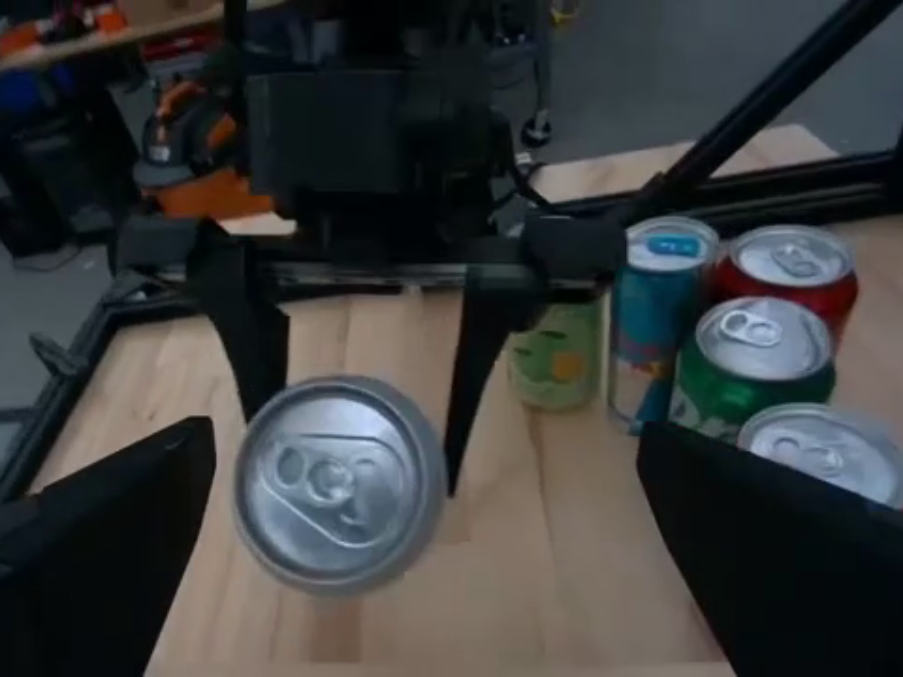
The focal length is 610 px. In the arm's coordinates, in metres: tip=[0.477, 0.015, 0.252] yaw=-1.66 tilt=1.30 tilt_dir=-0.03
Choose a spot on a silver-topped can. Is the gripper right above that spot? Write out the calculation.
Silver-topped can: at (815, 439)
Where the gripper would land: below the picture
Error right in the picture ~ 0.135 m
Error up in the picture ~ 0.090 m
Picture right, in the arm's axes = (cos(yaw), sin(yaw)) = (cos(-1.66), sin(-1.66)) = (-0.089, -0.996)
Picture up, in the arm's axes = (-sin(yaw), cos(yaw)) = (0.996, -0.089)
Move = error right * picture right + error up * picture up = 0.135 * (-0.089, -0.996) + 0.090 * (0.996, -0.089) = (0.078, -0.142) m
Goal = tip + move = (0.477, 0.015) + (0.078, -0.142) = (0.555, -0.127) m
Distance to move = sqrt(0.078**2 + (-0.142)**2) = 0.162 m
Lined up (within 0.02 m)? 0.162 >= 0.02, so no
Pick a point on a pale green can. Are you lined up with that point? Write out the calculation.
Pale green can: at (555, 348)
Where the gripper would land: below the picture
Error right in the picture ~ 0.064 m
Error up in the picture ~ 0.226 m
Picture right, in the arm's axes = (cos(yaw), sin(yaw)) = (cos(-1.66), sin(-1.66)) = (-0.089, -0.996)
Picture up, in the arm's axes = (-sin(yaw), cos(yaw)) = (0.996, -0.089)
Move = error right * picture right + error up * picture up = 0.064 * (-0.089, -0.996) + 0.226 * (0.996, -0.089) = (0.219, -0.084) m
Goal = tip + move = (0.477, 0.015) + (0.219, -0.084) = (0.696, -0.069) m
Distance to move = sqrt(0.219**2 + (-0.084)**2) = 0.235 m
Lined up (within 0.02 m)? 0.235 >= 0.02, so no
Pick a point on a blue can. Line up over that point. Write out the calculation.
Blue can: at (661, 290)
Where the gripper would land: below the picture
Error right in the picture ~ 0.114 m
Error up in the picture ~ 0.194 m
Picture right, in the arm's axes = (cos(yaw), sin(yaw)) = (cos(-1.66), sin(-1.66)) = (-0.089, -0.996)
Picture up, in the arm's axes = (-sin(yaw), cos(yaw)) = (0.996, -0.089)
Move = error right * picture right + error up * picture up = 0.114 * (-0.089, -0.996) + 0.194 * (0.996, -0.089) = (0.183, -0.131) m
Goal = tip + move = (0.477, 0.015) + (0.183, -0.131) = (0.660, -0.116) m
Distance to move = sqrt(0.183**2 + (-0.131)**2) = 0.225 m
Lined up before the move (within 0.02 m)? 0.225 >= 0.02, so no
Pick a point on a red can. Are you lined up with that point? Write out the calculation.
Red can: at (791, 262)
Where the gripper would land: below the picture
Error right in the picture ~ 0.179 m
Error up in the picture ~ 0.197 m
Picture right, in the arm's axes = (cos(yaw), sin(yaw)) = (cos(-1.66), sin(-1.66)) = (-0.089, -0.996)
Picture up, in the arm's axes = (-sin(yaw), cos(yaw)) = (0.996, -0.089)
Move = error right * picture right + error up * picture up = 0.179 * (-0.089, -0.996) + 0.197 * (0.996, -0.089) = (0.180, -0.196) m
Goal = tip + move = (0.477, 0.015) + (0.180, -0.196) = (0.657, -0.181) m
Distance to move = sqrt(0.180**2 + (-0.196)**2) = 0.266 m
Lined up (within 0.02 m)? 0.266 >= 0.02, so no
